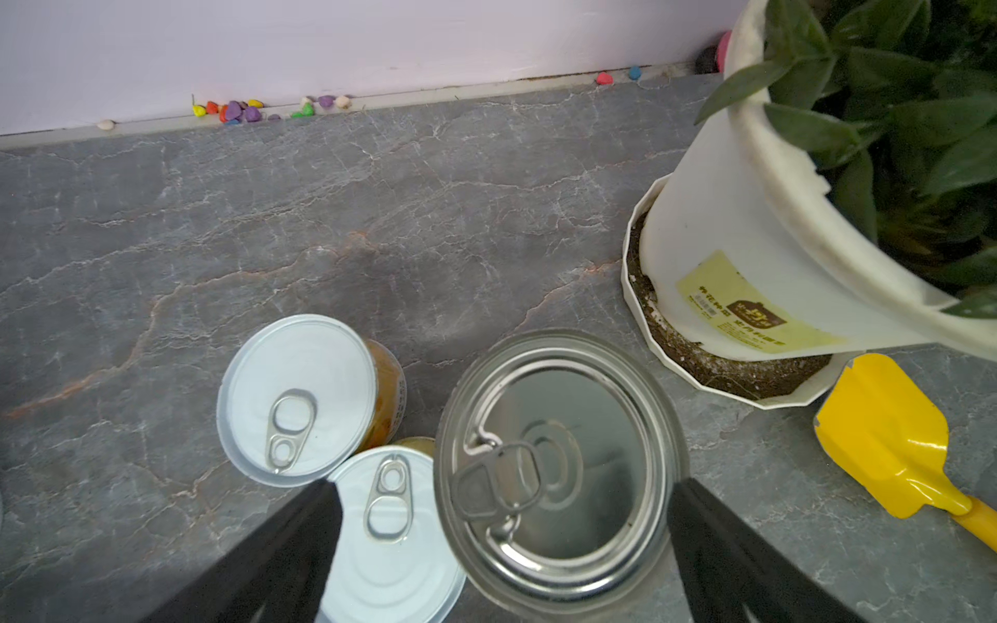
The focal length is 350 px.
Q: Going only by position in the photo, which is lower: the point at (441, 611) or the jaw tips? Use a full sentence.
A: The point at (441, 611) is lower in the photo.
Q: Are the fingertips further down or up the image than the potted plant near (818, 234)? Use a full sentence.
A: In the image, the fingertips appear further down.
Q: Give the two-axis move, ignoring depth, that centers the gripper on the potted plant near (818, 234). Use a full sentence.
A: Pointing the fingers straight at the potted plant near (818, 234) calls for a shift of 0.095 metres to the right and 0.058 metres up.
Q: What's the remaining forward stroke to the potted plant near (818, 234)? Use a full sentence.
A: Ignoring sideways offset, the potted plant near (818, 234) is ahead of the fingertips along the tool axis by 0.041 metres.
